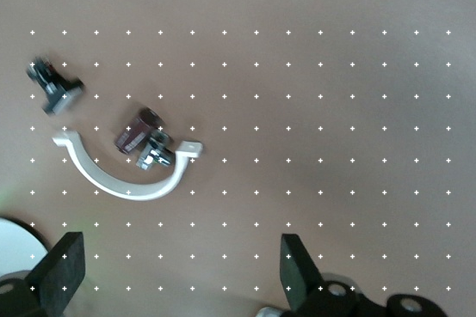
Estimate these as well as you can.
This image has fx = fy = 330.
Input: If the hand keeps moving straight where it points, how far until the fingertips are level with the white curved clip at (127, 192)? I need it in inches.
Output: 11.8 inches
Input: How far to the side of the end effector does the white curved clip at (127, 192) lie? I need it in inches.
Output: 3.8 inches left
